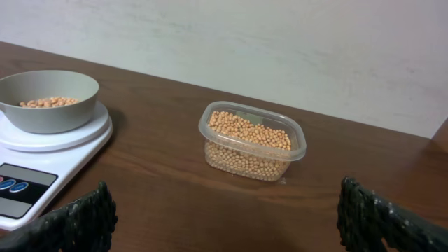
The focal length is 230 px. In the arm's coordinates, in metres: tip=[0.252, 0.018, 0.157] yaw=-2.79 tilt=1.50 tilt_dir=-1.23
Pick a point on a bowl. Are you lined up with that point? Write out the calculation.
Bowl: at (36, 85)
Going straight down, the gripper lands: below the image
Gap right in the image ≈ -0.270 m
Gap up in the image ≈ 0.255 m
Image right, in the arm's axes = (cos(yaw), sin(yaw)) = (cos(-2.79), sin(-2.79)) = (-0.939, -0.344)
Image up, in the arm's axes = (-sin(yaw), cos(yaw)) = (0.344, -0.939)
Move = gap right · image right + gap up · image up = -0.270 · (-0.939, -0.344) + 0.255 · (0.344, -0.939) = (0.341, -0.147) m
New position = tip + move = (0.252, 0.018) + (0.341, -0.147) = (0.593, -0.129) m
Length of the move = √(0.341² + (-0.147)²) = 0.371 m
Lined up (within 0.02 m)? 0.371 ≥ 0.02, so no
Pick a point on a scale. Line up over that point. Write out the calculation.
Scale: at (44, 158)
Going straight down, the gripper lands: below the image
Gap right in the image ≈ -0.204 m
Gap up in the image ≈ 0.159 m
Image right, in the arm's axes = (cos(yaw), sin(yaw)) = (cos(-2.79), sin(-2.79)) = (-0.939, -0.344)
Image up, in the arm's axes = (-sin(yaw), cos(yaw)) = (0.344, -0.939)
Move = gap right · image right + gap up · image up = -0.204 · (-0.939, -0.344) + 0.159 · (0.344, -0.939) = (0.246, -0.079) m
New position = tip + move = (0.252, 0.018) + (0.246, -0.079) = (0.498, -0.061) m
Length of the move = √(0.246² + (-0.079)²) = 0.258 m
Lined up already (within 0.02 m)? 0.258 ≥ 0.02, so no
